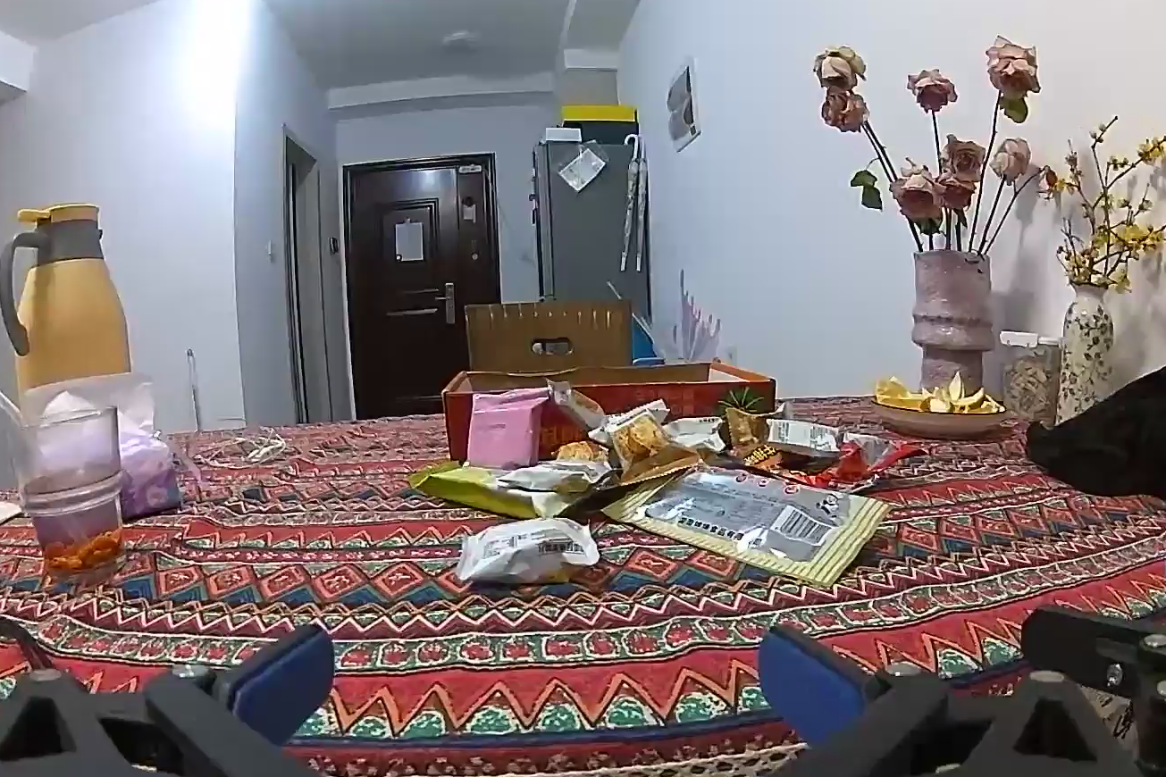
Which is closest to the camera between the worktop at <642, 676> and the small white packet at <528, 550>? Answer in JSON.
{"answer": "worktop"}
